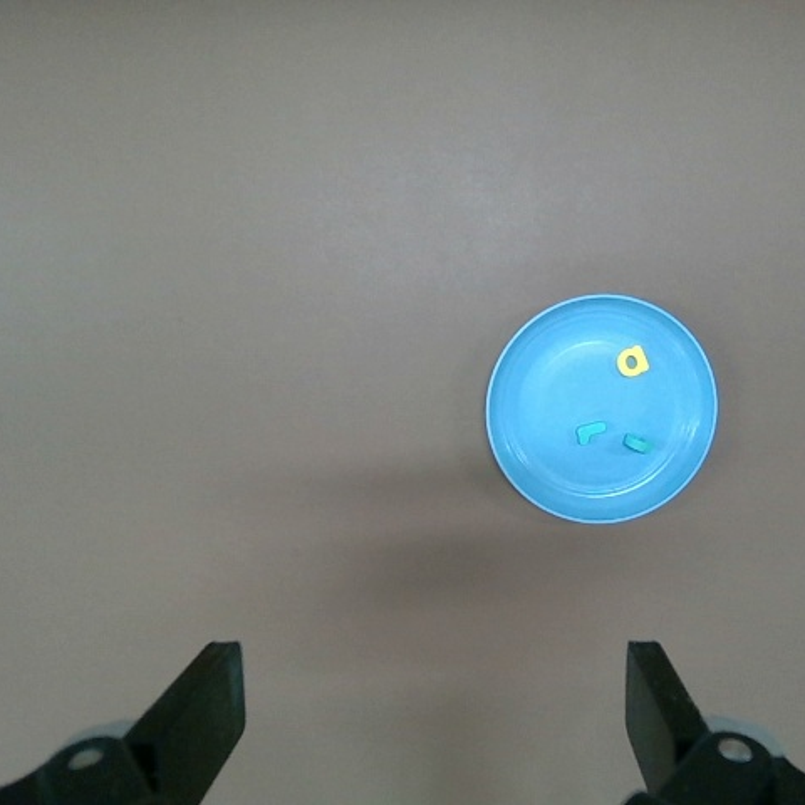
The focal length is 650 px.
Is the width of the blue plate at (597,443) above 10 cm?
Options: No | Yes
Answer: Yes
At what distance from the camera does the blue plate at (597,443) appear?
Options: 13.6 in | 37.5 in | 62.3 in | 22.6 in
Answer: 22.6 in
